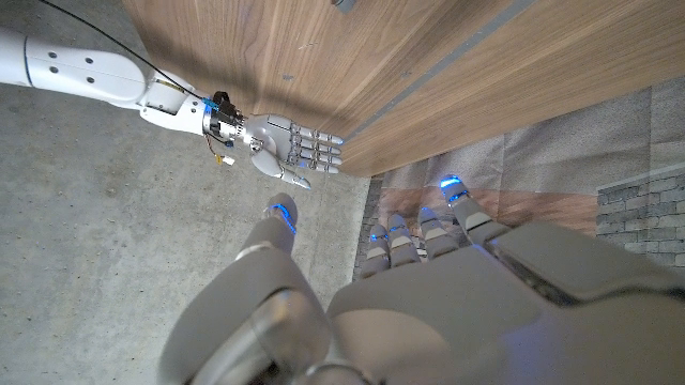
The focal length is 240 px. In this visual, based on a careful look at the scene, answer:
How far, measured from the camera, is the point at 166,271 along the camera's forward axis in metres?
0.756

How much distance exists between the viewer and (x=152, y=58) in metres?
0.488

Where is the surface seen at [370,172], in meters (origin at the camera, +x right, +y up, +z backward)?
(0.116, 0.124, -1.013)

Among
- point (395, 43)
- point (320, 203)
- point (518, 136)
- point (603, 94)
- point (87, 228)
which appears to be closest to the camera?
point (395, 43)

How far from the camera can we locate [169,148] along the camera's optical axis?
0.788m

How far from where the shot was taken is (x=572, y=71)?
0.353 meters

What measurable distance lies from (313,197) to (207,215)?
1.289 ft

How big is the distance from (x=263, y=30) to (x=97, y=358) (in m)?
0.923

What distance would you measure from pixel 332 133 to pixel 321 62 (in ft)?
0.916

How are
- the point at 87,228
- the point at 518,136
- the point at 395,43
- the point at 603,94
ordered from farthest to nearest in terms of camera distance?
the point at 87,228 > the point at 518,136 > the point at 603,94 > the point at 395,43

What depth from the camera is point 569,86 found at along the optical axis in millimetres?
382

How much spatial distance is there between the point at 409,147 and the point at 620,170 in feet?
1.370

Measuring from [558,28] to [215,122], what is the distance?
1.726 ft

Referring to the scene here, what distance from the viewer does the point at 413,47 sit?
359mm

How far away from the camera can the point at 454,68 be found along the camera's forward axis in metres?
0.385

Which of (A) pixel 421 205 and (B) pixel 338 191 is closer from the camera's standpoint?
(A) pixel 421 205

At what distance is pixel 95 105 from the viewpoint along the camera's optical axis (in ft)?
2.361

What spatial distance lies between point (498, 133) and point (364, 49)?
0.375 metres

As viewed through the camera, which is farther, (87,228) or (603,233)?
(87,228)

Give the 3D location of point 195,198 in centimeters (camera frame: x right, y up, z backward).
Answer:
(-50.4, 1.9, -80.7)

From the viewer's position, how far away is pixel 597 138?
0.418 m

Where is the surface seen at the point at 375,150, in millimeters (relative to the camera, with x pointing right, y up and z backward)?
(102, 160, -764)

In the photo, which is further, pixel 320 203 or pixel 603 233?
pixel 320 203
